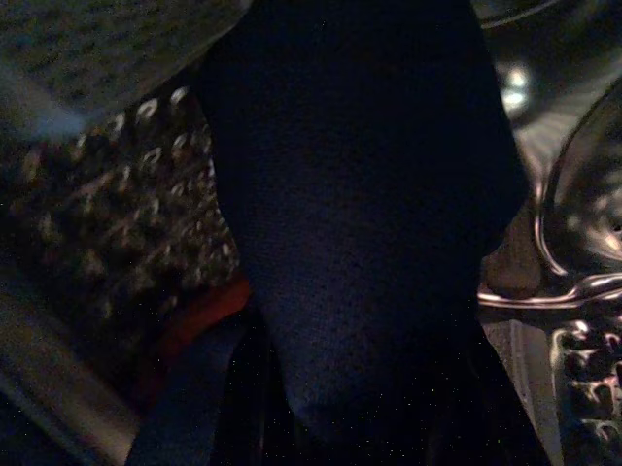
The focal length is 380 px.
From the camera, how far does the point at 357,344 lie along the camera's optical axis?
68mm

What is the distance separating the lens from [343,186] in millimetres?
65

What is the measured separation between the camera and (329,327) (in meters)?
0.07

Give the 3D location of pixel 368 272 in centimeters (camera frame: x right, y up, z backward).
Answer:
(1.0, -0.7, -6.6)

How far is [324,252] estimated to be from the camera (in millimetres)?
67

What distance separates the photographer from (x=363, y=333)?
0.07m

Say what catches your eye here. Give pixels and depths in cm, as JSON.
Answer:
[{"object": "navy garment", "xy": [360, 214], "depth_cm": 6.6}]

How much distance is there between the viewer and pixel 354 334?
0.07 metres

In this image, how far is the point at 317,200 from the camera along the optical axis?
0.07 meters

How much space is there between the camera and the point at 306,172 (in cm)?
6.7
